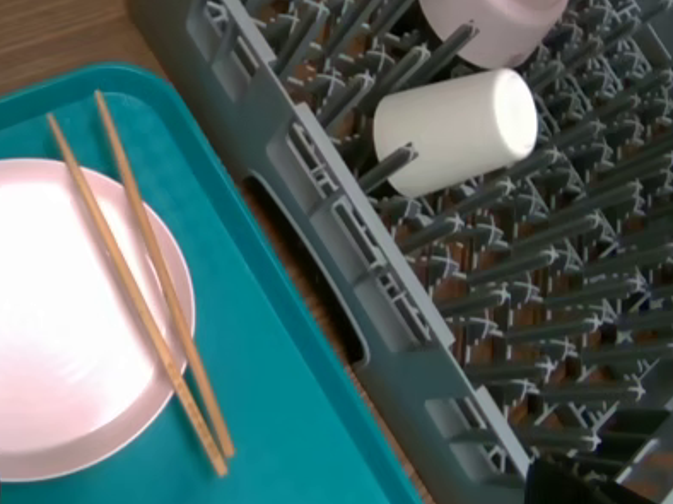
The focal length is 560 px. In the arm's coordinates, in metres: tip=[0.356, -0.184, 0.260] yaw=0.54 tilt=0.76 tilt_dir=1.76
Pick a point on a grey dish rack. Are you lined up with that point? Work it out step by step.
Grey dish rack: at (571, 294)
Where the gripper would land if lowered vertically: (127, 434)
Gap right in the picture: about 0.330 m
Gap up in the picture: about 0.107 m
Picture right, in the arm's axes = (cos(yaw), sin(yaw)) = (cos(0.54), sin(0.54)) = (0.858, 0.514)
Picture up, in the arm's axes = (-sin(yaw), cos(yaw)) = (-0.514, 0.858)
Move = gap right * picture right + gap up * picture up = 0.330 * (0.858, 0.514) + 0.107 * (-0.514, 0.858) = (0.228, 0.261) m
New position = tip + move = (0.356, -0.184) + (0.228, 0.261) = (0.584, 0.077) m
Distance to move = sqrt(0.228^2 + 0.261^2) = 0.347 m
Lined up (within 0.02 m)? 0.347 >= 0.02, so no
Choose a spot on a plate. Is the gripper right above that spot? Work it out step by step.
Plate: at (0, 359)
Where the gripper would land if lowered vertically: (127, 434)
Gap right in the picture: about -0.074 m
Gap up in the picture: about 0.041 m
Picture right, in the arm's axes = (cos(yaw), sin(yaw)) = (cos(0.54), sin(0.54)) = (0.858, 0.514)
Picture up, in the arm's axes = (-sin(yaw), cos(yaw)) = (-0.514, 0.858)
Move = gap right * picture right + gap up * picture up = -0.074 * (0.858, 0.514) + 0.041 * (-0.514, 0.858) = (-0.085, -0.003) m
New position = tip + move = (0.356, -0.184) + (-0.085, -0.003) = (0.271, -0.187) m
Distance to move = sqrt((-0.085)^2 + (-0.003)^2) = 0.085 m
Lined up (within 0.02 m)? 0.085 >= 0.02, so no
